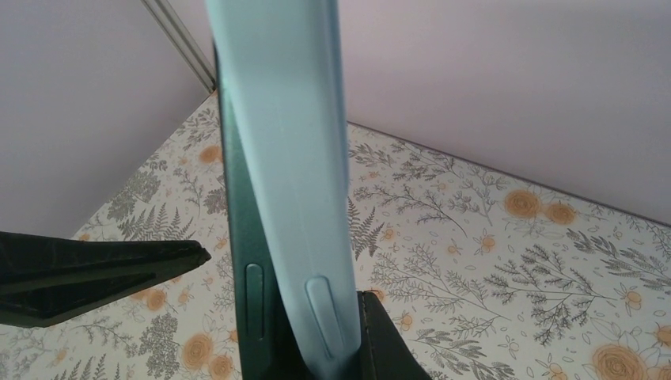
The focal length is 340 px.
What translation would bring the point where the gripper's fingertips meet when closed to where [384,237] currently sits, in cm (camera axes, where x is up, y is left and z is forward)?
(-2.2, -5.9, 33.5)

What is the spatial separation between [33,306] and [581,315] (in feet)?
1.367

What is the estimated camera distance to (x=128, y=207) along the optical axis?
579 mm

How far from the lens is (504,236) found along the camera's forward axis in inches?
15.44

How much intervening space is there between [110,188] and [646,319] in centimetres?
82.1

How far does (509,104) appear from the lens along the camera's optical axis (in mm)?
354

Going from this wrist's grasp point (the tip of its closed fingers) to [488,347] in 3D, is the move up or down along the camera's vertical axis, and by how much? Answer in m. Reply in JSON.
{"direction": "down", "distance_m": 0.120}

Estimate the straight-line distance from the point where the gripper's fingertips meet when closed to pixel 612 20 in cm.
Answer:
29.3

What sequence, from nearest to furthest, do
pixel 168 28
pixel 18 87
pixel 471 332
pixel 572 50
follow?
pixel 572 50 < pixel 471 332 < pixel 18 87 < pixel 168 28

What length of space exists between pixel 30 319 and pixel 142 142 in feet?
2.099

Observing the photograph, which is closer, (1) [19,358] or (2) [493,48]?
(2) [493,48]

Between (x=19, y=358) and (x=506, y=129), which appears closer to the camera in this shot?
(x=506, y=129)

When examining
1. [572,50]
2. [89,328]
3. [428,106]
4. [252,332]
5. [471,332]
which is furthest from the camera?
[89,328]

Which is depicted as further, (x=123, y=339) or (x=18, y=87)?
(x=18, y=87)

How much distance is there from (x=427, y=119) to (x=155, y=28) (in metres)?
0.523

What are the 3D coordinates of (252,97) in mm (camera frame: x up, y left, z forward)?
(11, 10, 39)

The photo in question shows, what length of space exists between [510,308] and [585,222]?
0.133 m

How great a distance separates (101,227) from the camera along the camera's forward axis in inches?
22.47

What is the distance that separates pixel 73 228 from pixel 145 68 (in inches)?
12.95

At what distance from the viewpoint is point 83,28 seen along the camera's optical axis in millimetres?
534

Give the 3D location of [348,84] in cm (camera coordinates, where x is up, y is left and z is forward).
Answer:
(15.5, -1.7, 48.5)

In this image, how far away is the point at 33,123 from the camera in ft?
1.737

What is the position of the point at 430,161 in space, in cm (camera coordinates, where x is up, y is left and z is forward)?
(4.3, -13.0, 47.2)

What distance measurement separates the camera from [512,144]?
39.6cm

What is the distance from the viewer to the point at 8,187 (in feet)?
1.753

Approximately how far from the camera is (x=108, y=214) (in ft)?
1.909

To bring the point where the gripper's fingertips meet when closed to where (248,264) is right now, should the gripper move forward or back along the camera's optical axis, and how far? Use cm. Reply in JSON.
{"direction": "back", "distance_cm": 3.6}
